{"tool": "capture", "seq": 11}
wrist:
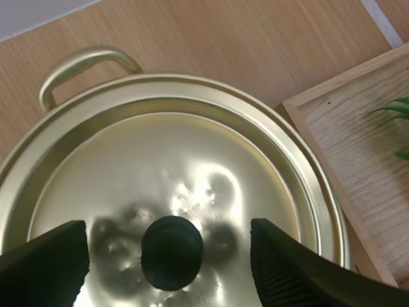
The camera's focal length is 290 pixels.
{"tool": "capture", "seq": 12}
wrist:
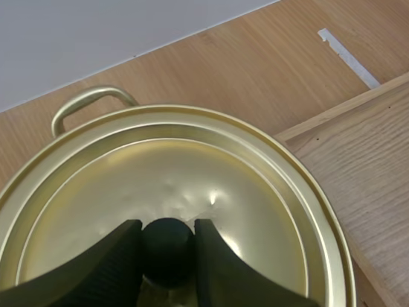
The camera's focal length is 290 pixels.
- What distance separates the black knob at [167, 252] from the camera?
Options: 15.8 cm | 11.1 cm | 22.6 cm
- 11.1 cm
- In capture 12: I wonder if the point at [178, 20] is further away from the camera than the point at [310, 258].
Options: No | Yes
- Yes
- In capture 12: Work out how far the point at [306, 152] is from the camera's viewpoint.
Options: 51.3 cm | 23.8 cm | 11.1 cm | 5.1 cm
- 23.8 cm
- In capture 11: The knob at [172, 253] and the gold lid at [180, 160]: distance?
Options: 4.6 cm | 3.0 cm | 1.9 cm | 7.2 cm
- 4.6 cm
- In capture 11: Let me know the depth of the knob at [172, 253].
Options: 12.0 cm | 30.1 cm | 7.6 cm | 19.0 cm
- 12.0 cm
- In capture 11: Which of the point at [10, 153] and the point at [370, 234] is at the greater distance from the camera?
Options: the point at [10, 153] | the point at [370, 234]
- the point at [370, 234]
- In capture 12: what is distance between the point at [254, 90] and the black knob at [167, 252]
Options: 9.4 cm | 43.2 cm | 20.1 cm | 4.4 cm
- 20.1 cm
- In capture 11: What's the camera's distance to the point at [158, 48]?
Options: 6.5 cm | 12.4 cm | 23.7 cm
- 23.7 cm
